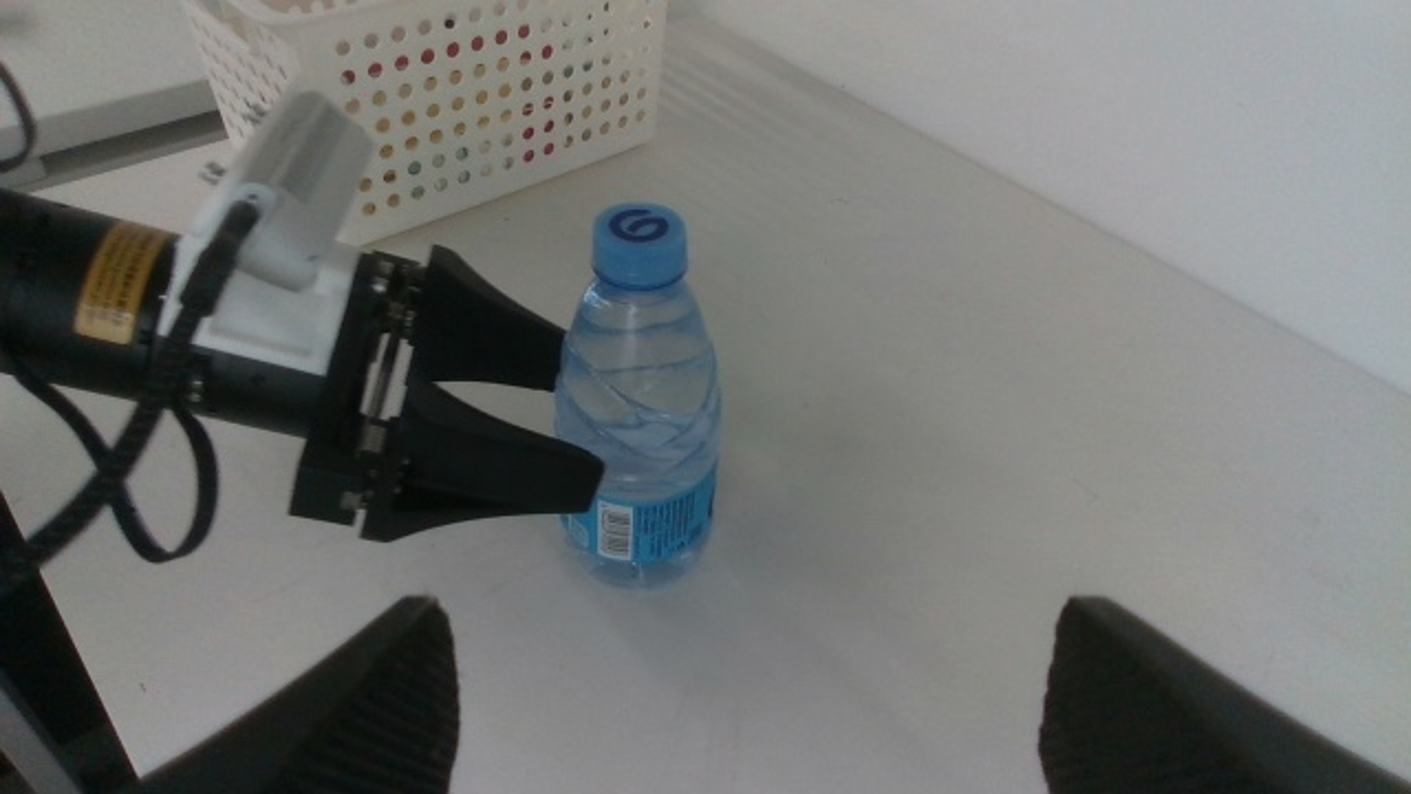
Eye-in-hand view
Does the bottle near [642, 398] measure less than 12 centimetres from side to side? True or false? Answer: true
The yellow sticker near [117, 287] or the bottle near [642, 398]: which one is farther away from the camera? Answer: The more distant is the bottle.
What is the distance between the barcode near [622, 530] and the yellow sticker near [117, 287], measured point to point? In cm, please. Roughly is fine. Answer: 19 centimetres or so.
